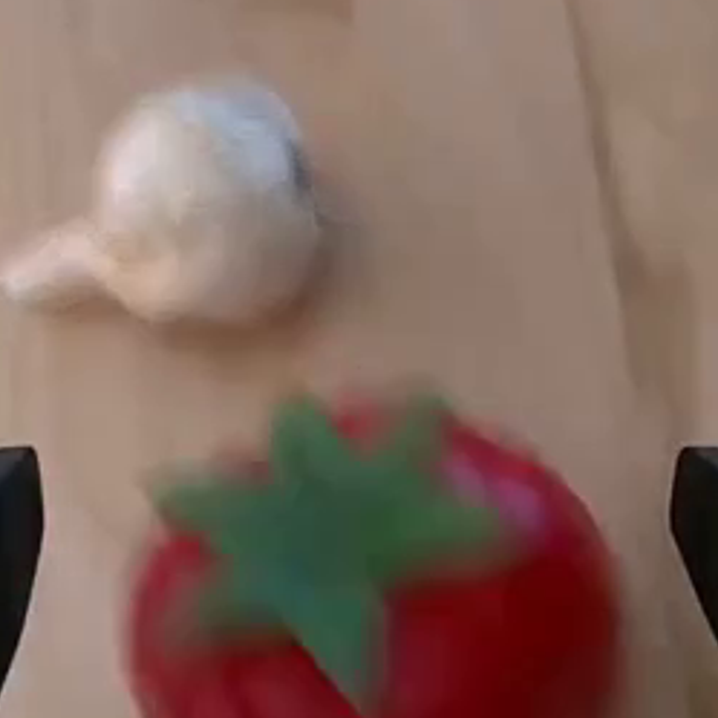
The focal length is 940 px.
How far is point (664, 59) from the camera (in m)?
0.196
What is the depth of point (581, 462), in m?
0.171
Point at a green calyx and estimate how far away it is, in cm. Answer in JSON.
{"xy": [347, 526], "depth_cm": 12.2}
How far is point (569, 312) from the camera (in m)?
0.181
